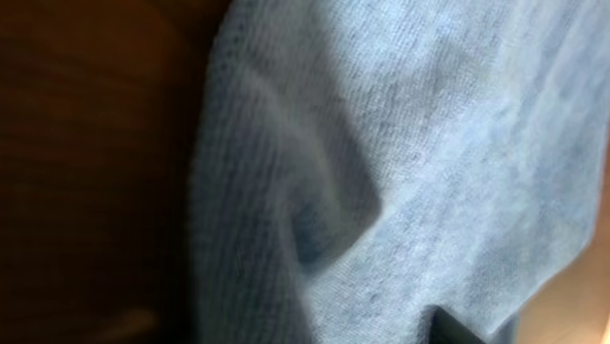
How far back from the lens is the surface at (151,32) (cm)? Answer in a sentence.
The camera is separated from the surface at (151,32) by 7.7 cm.
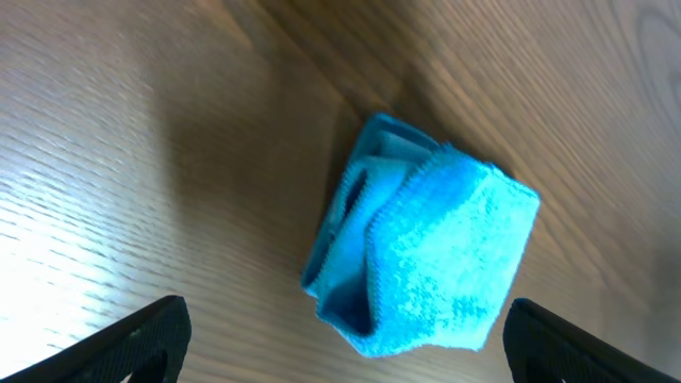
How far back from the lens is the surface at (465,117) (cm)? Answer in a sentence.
The camera is separated from the surface at (465,117) by 24.8 cm.
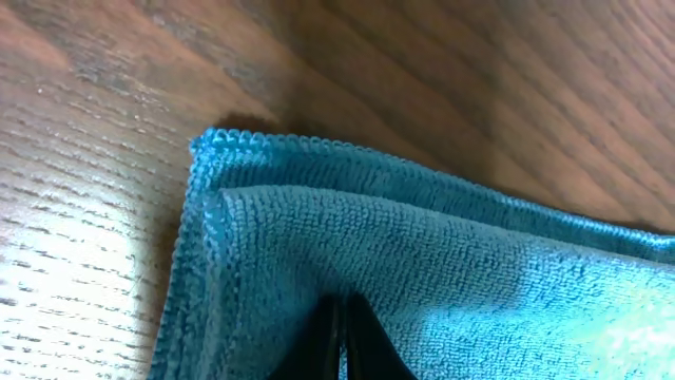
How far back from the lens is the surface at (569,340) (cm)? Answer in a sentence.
The camera is separated from the surface at (569,340) by 12.2 cm.
